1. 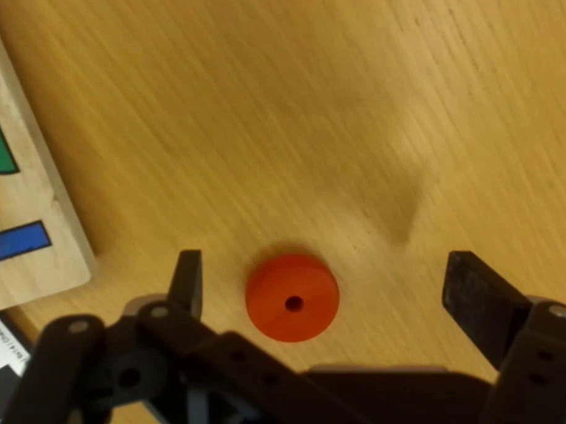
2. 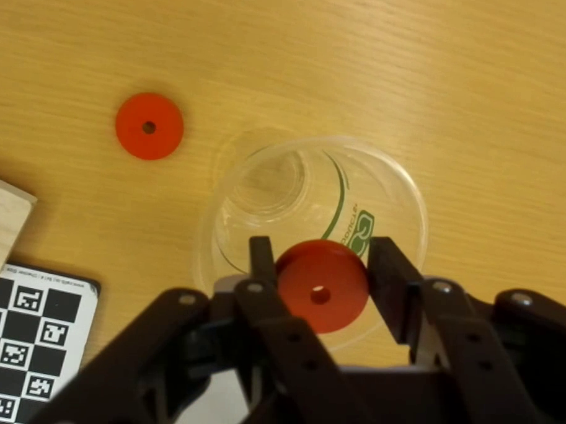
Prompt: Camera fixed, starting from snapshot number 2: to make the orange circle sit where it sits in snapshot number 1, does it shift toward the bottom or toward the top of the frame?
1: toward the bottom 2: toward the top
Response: 1

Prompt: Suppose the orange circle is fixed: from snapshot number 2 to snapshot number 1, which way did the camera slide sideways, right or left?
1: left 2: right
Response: 1

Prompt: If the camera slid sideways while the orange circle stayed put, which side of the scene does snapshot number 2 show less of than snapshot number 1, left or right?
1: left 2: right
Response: 1

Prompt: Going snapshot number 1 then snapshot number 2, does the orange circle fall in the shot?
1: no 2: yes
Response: 1

